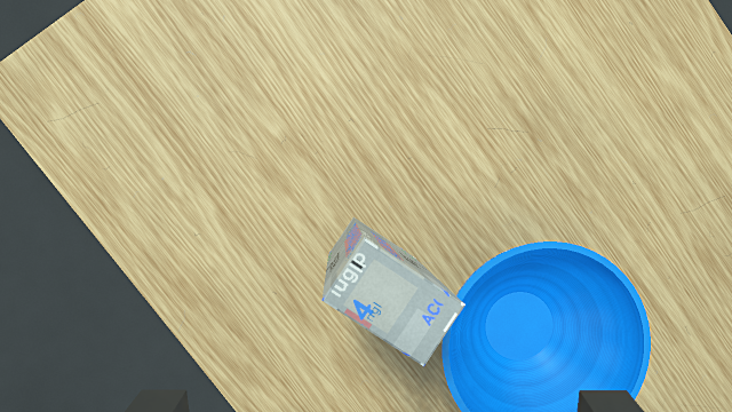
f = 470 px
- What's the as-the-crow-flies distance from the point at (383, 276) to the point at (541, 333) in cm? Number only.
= 15
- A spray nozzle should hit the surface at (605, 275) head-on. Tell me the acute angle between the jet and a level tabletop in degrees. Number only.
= 22
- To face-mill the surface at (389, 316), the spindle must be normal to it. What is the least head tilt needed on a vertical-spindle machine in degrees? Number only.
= 0
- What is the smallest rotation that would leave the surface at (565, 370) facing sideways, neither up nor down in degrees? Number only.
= 47
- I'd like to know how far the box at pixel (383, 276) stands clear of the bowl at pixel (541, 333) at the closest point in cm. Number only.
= 2
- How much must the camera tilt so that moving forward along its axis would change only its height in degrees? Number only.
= 4
